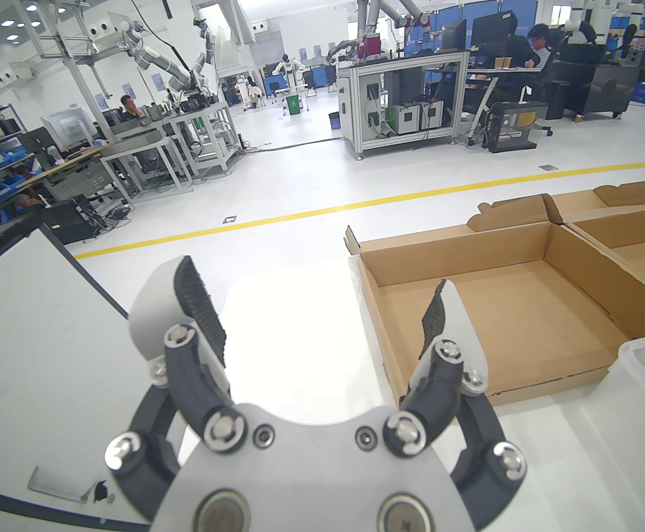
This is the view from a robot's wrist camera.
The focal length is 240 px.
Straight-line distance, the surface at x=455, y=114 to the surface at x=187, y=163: 12.0 ft.
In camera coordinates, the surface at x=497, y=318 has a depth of 1.1 ft.
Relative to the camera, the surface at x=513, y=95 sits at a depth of 8.1 ft.
